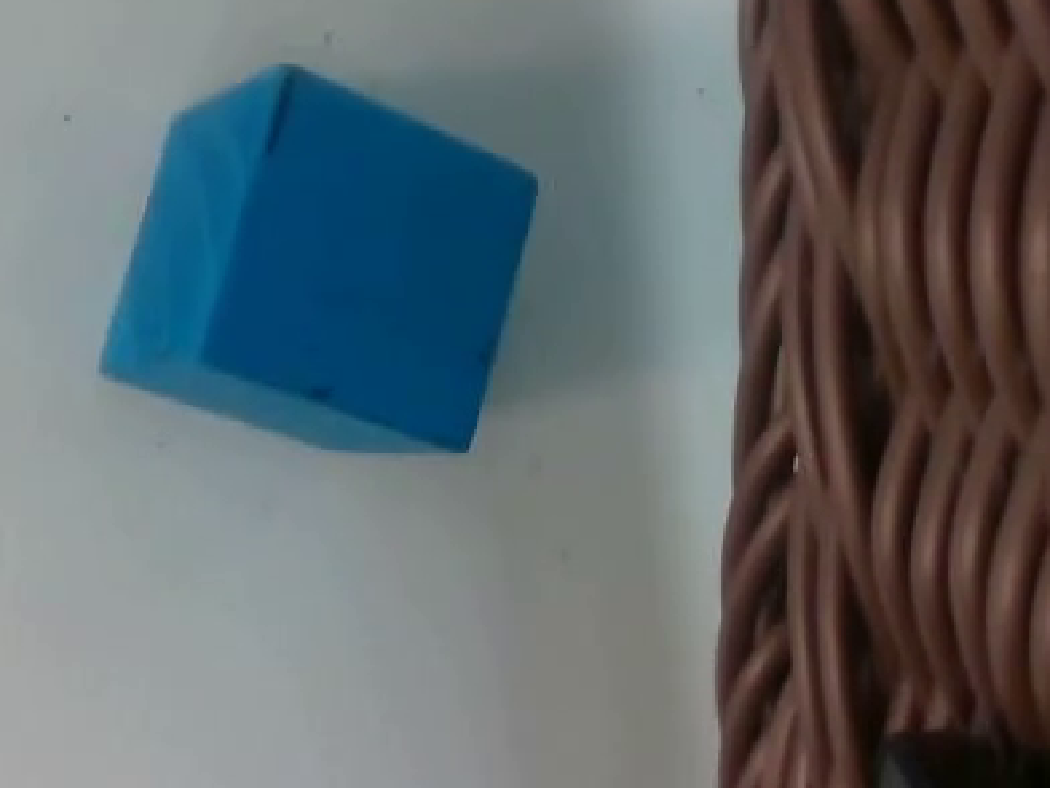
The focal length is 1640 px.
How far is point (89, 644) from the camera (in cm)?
29.0
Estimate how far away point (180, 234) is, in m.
0.276
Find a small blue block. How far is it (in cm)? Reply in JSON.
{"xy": [328, 253], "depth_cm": 26.2}
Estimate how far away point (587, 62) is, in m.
0.346
